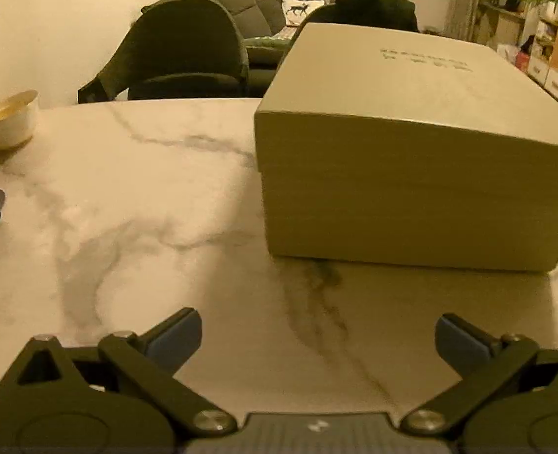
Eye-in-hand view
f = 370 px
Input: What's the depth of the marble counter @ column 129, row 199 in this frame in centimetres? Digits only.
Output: 34.6
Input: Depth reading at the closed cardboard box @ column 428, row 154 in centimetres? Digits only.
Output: 20.3
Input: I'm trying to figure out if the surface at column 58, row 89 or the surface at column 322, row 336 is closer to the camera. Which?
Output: surface at column 322, row 336
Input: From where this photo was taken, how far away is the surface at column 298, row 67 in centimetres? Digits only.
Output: 26.4
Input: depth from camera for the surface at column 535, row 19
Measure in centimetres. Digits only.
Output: 259.4
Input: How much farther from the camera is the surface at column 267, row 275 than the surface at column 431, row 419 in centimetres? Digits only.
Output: 21.5
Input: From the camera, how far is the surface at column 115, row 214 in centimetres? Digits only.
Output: 33.0
